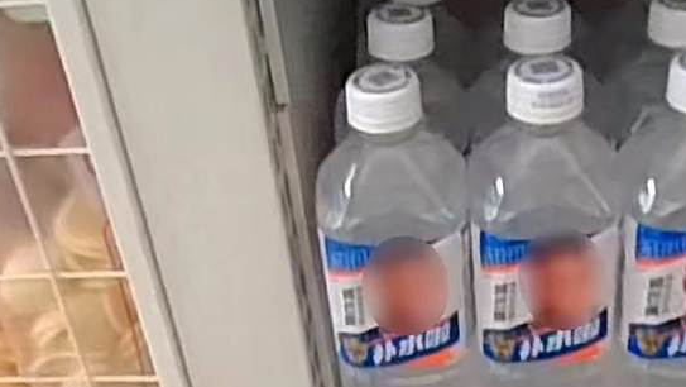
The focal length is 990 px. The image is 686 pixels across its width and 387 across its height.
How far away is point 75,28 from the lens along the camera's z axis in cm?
38.5

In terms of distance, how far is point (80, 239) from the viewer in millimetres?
466

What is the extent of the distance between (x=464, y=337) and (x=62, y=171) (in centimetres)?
19.5

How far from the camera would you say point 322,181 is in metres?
0.42

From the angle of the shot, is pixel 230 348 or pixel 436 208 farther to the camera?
pixel 230 348

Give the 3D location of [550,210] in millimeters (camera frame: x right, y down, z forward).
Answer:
(85, 7, 402)

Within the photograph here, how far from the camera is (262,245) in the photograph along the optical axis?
439 millimetres

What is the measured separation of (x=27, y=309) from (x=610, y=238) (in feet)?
0.90

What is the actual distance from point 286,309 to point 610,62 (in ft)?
0.76

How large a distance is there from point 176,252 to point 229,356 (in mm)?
65

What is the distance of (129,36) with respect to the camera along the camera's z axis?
388 millimetres

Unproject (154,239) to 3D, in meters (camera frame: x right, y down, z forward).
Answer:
(-0.083, 0.020, 0.440)

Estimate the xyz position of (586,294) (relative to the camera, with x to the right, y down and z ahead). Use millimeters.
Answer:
(104, 43, 416)

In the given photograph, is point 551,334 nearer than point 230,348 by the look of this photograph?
Yes

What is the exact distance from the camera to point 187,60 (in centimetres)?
39.1

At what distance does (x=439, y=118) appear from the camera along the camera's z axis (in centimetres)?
47.6

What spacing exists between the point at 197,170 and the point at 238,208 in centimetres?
2.5

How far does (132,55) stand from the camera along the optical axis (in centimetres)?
39.2

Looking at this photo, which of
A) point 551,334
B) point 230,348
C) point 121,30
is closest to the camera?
point 121,30

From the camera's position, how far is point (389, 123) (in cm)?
40.1

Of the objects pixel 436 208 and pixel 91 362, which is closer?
pixel 436 208

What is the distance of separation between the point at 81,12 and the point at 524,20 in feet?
0.63

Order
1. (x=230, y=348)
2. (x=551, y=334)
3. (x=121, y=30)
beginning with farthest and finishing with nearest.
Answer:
(x=230, y=348) → (x=551, y=334) → (x=121, y=30)
